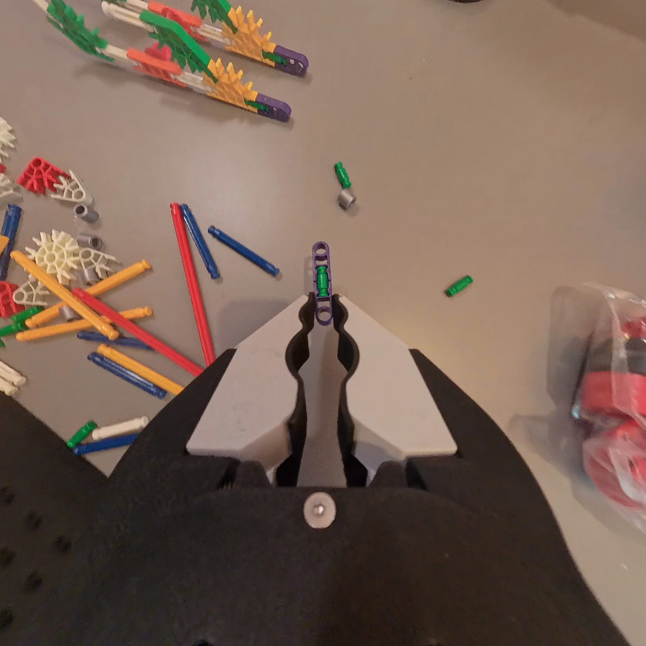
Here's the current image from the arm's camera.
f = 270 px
1. camera to the purple slotted connector located at <321, 257> distance pls
[metres] Tell me briefly.
0.150 metres from the camera.
2. If you measured straight from the short green rod located at <322, 281> to the purple slotted connector located at <321, 257> with a ruler, what would you get? [metres] Tell me briefly.
That's roughly 0.015 metres.
3. From where the camera sits, does the short green rod located at <322, 281> lie nearer than the spot at <82, 451>? (Y/N)
Y.
4. Distance of the spot at <425, 334> from the lens? [metres] Tell me briefly.
Estimated at 0.178 metres.
5. Quick sanity check: the spot at <386, 443> more than 0.092 metres out from the camera? (Y/N)
N.
6. how far is the spot at <5, 523> from the spot at <208, 160> in real life
[metres] Tell me briefly.
0.249 metres
7. How far does the spot at <272, 140> sit from the spot at <82, 451>? [metres] Tell me briefly.
Just about 0.240 metres.
8. Out of the spot at <272, 140> and the spot at <614, 437>, which is closer in? Tell me briefly.
The spot at <614, 437> sits closer.
